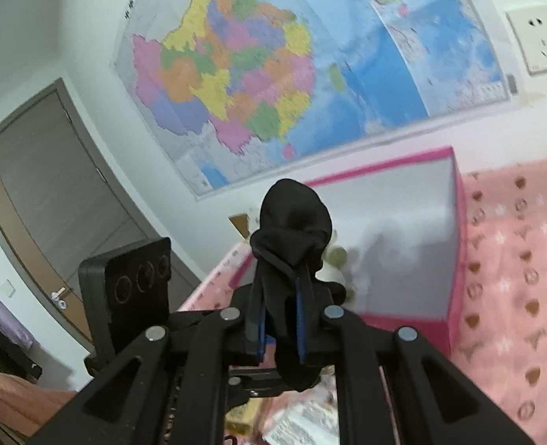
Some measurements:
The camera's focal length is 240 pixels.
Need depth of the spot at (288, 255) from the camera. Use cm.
Along the camera's viewing axis, the spot at (288, 255) is 11.5 centimetres out.
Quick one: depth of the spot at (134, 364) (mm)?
In this image, the depth of the spot at (134, 364) is roughly 57 millimetres.
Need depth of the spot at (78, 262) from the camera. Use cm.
The estimated depth of the spot at (78, 262) from the camera is 109.3 centimetres.
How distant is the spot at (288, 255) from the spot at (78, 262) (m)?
Straight-line distance, the spot at (78, 262) to the spot at (288, 255): 1.551 metres.
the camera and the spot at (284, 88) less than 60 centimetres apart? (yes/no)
yes
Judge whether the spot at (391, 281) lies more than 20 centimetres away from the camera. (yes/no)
yes
